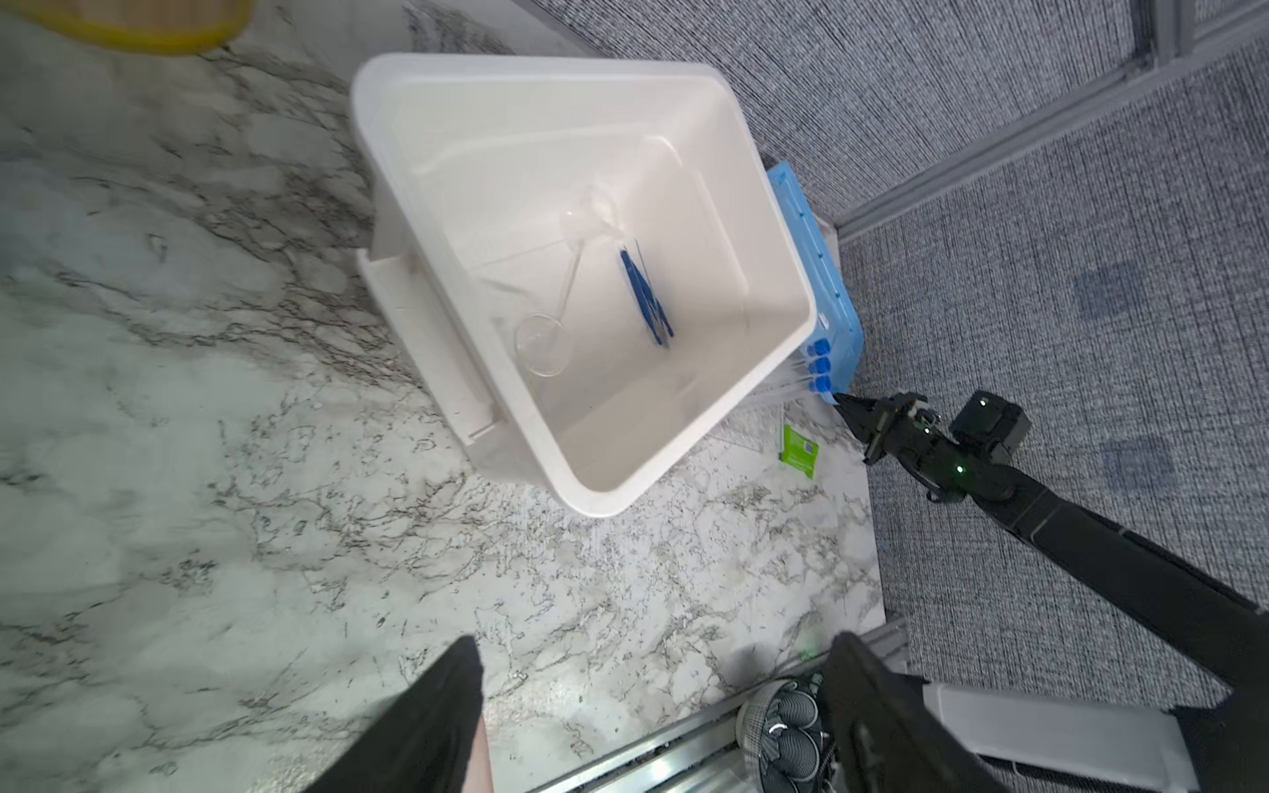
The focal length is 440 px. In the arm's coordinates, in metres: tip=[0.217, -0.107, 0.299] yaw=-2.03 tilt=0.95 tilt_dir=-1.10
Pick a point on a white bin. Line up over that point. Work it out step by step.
White bin: pixel (486, 136)
Where the gripper would land: (377, 569)
Gap right in the image ≈ 0.006 m
Gap up in the image ≈ 0.250 m
Image right, in the arm's axes = (cos(yaw), sin(yaw)) = (cos(-2.03), sin(-2.03)) = (-0.443, -0.896)
Image up, in the arm's axes = (-sin(yaw), cos(yaw)) = (0.896, -0.443)
Move = gap right × image right + gap up × image up = 0.006 × (-0.443, -0.896) + 0.250 × (0.896, -0.443) = (0.221, -0.116) m
Goal = tip + move = (0.217, -0.107) + (0.221, -0.116) = (0.438, -0.223) m
Length of the move = √(0.221² + (-0.116)²) = 0.250 m
Lined up already (within 0.02 m)? 0.250 ≥ 0.02, so no
